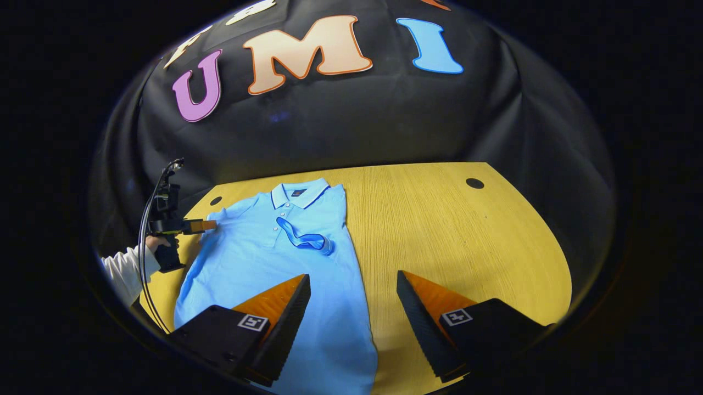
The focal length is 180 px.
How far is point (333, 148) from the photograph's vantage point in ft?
1.66

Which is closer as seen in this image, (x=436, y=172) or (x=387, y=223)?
(x=387, y=223)

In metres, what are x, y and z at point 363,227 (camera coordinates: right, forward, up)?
(0.021, 0.324, -0.055)

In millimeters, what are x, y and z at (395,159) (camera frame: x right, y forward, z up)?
(138, 529, 153)

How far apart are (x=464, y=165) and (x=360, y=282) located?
0.50 meters

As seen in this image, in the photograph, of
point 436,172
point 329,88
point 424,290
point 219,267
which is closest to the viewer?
point 424,290

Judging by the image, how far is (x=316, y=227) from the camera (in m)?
0.34

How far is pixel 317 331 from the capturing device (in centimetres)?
17.0

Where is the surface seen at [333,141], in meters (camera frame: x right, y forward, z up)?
(-0.054, 0.491, 0.204)

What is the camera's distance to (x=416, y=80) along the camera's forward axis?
1.179 ft

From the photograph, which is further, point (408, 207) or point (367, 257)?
point (408, 207)

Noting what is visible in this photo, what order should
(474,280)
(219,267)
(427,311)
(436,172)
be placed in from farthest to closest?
(436,172) > (219,267) > (474,280) > (427,311)

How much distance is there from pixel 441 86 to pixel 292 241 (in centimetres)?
60.4

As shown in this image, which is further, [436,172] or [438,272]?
[436,172]

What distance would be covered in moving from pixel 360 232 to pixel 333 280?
0.11 meters

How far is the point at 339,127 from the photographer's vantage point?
1.508 ft

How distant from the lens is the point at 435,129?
457 mm

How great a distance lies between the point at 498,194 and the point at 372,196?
331 millimetres

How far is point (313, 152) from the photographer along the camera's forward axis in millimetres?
514

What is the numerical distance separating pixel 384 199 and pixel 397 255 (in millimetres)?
165

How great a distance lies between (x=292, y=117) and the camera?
432 mm

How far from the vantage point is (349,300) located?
20.8 cm

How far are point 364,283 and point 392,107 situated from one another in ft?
1.59
